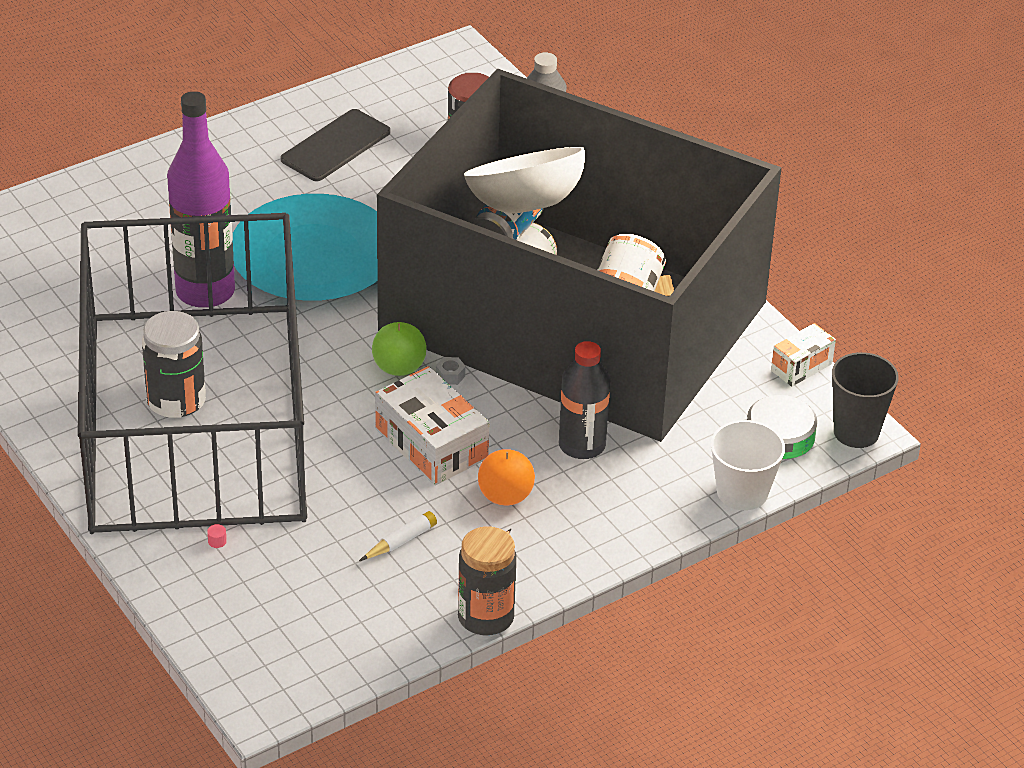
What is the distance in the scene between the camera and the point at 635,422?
336.1cm

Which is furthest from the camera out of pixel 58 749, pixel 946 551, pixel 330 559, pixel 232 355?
pixel 946 551

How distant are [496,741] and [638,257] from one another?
1049 mm

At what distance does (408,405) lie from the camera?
330.4 cm

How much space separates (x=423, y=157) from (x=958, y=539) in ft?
4.850

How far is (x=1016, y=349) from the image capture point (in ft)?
15.919

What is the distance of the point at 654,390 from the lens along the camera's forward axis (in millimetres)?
3311

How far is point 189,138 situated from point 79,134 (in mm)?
1922

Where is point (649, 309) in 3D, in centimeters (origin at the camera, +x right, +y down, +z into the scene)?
(16.0, -8.7, 323.4)

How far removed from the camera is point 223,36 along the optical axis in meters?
5.478

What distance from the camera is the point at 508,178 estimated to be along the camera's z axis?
11.083 ft

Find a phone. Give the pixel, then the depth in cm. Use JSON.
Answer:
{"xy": [335, 145], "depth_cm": 376.0}

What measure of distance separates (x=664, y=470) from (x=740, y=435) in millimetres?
104

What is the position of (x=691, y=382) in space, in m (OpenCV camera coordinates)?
(0.219, -0.002, 3.385)

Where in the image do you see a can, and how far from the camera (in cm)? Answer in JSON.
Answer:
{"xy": [787, 422], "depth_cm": 333.9}

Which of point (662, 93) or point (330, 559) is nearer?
point (330, 559)

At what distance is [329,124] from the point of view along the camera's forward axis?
379.4cm

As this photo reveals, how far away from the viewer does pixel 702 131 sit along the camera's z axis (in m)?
5.291
